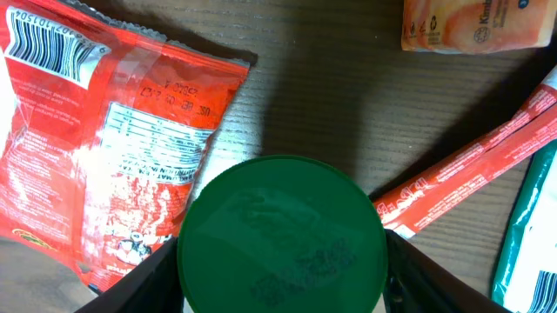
How far from the camera would you say pixel (x=110, y=35) is?
12.3 centimeters or so.
How far is pixel (x=526, y=82) from where the picture was taken?
I'd estimate 12.9 centimeters.
In the actual world, pixel (x=235, y=144) is how far from pixel (x=83, y=246)?
approx 9.4 centimeters
I want to know how far pixel (x=130, y=168) is from the camera.
Its depth is about 12.5 centimeters.
What's the distance from my viewpoint to pixel (x=95, y=229)?
Pixel (x=95, y=229) sits about 13.8 centimeters away.
